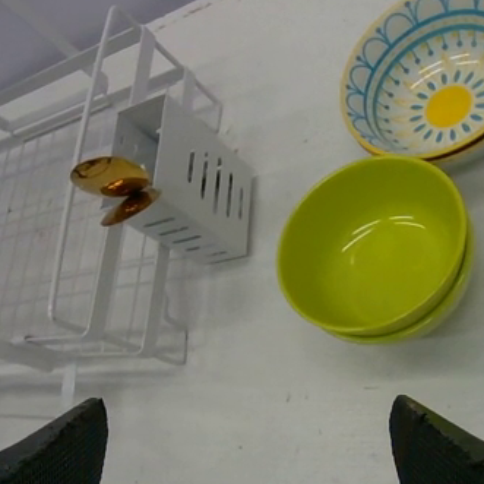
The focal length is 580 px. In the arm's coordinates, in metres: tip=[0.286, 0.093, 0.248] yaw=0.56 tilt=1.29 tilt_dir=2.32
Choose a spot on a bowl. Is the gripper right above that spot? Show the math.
Bowl: at (439, 69)
Where the gripper would land: (475, 476)
Gap right in the image ≈ 0.017 m, after correcting for the viewing angle (in raw pixels, the point is left of the landing spot)
Gap up in the image ≈ 0.272 m
Image right, in the arm's axes = (cos(yaw), sin(yaw)) = (cos(0.56), sin(0.56)) = (0.847, 0.531)
Image up, in the arm's axes = (-sin(yaw), cos(yaw)) = (-0.531, 0.847)
Move = gap right × image right + gap up × image up = 0.017 × (0.847, 0.531) + 0.272 × (-0.531, 0.847) = (-0.130, 0.239) m
Target = tip + move = (0.286, 0.093) + (-0.130, 0.239) = (0.156, 0.332) m
Distance to move = √((-0.130)² + 0.239²) = 0.272 m
Lined up (within 0.02 m)? 0.272 ≥ 0.02, so no
